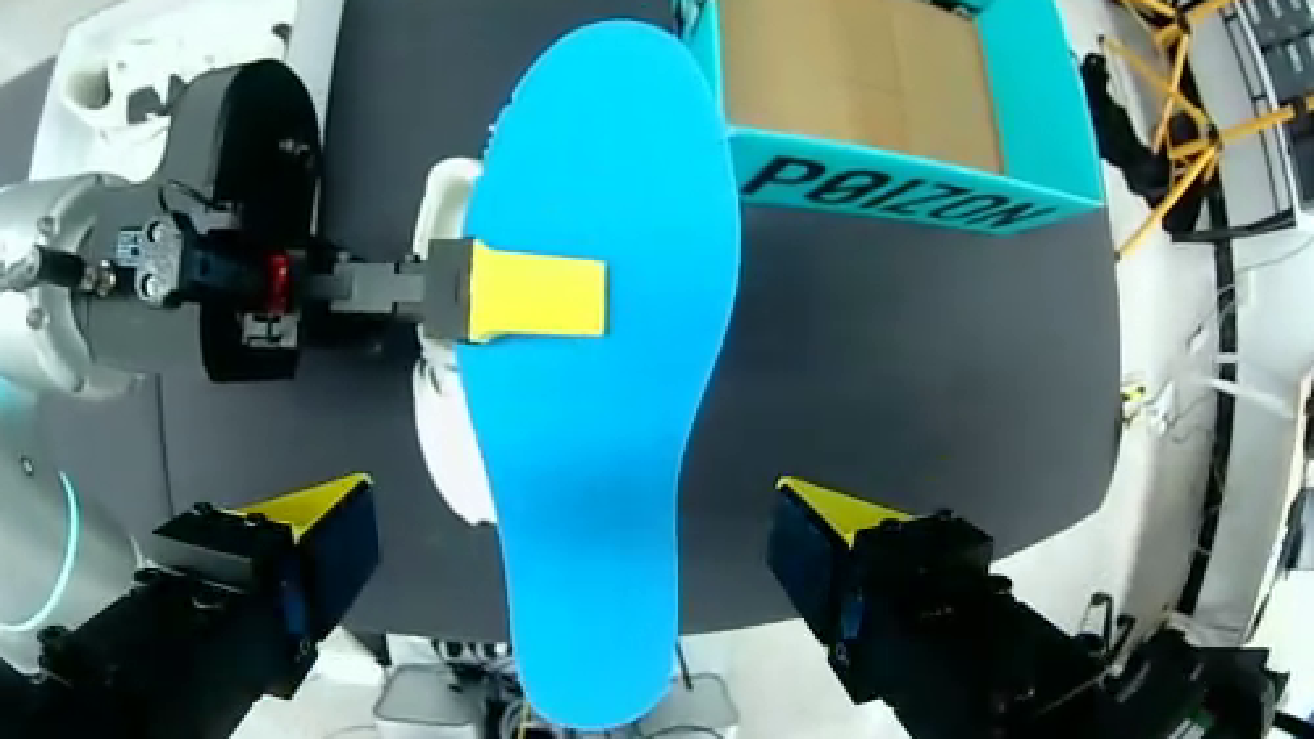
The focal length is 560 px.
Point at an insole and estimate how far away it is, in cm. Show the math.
Position in the image: (611, 156)
Opposite edges: (460, 367), (709, 382)
Apparent size = sqrt((709 - 460)^2 + (382 - 367)^2) = 249 px
Actual size: about 7.6 cm
Depth = focal length * actual size / apparent size = 560 * 7.6 / 249 = 17.1 cm
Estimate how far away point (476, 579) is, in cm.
46.6
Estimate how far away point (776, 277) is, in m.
0.488
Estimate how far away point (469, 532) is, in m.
0.470
